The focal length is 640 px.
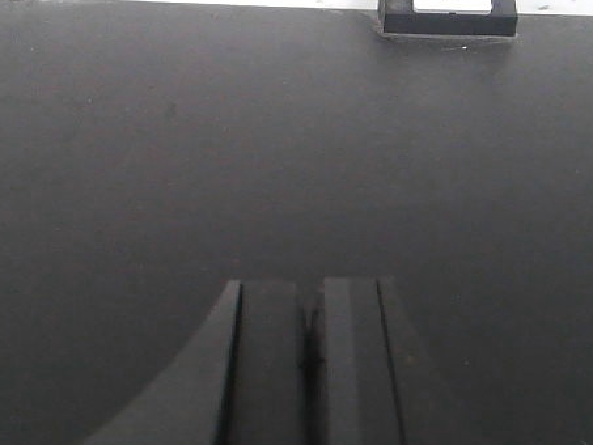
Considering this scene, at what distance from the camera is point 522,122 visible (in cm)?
53.1

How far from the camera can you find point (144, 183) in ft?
1.440

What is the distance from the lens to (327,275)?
36.2cm

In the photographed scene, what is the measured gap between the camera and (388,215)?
1.359ft

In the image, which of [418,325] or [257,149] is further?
[257,149]

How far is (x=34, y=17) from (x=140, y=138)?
32.7 cm

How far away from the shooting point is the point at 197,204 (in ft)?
1.379

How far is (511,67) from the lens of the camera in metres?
0.629

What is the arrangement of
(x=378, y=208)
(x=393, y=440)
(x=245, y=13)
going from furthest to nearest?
(x=245, y=13), (x=378, y=208), (x=393, y=440)

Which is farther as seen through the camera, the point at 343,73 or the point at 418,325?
the point at 343,73

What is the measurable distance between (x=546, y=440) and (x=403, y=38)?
20.12 inches

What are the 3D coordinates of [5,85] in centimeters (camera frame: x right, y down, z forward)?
(-25.5, -12.1, 56.6)

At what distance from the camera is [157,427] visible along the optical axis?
7.9cm

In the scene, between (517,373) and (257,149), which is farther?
(257,149)

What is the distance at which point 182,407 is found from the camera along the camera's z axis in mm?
83

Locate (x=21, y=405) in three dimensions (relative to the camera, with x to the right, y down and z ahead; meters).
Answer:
(-0.117, 0.077, 0.287)

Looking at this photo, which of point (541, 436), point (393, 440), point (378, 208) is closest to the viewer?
point (393, 440)

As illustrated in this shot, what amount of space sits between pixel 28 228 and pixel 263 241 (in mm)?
142

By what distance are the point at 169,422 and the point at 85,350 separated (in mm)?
252

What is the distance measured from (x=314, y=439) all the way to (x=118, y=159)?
1.351 ft

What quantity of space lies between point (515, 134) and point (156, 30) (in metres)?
0.399

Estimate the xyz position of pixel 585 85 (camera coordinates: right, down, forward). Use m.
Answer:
(0.272, -0.129, 0.596)

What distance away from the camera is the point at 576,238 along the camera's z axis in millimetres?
396
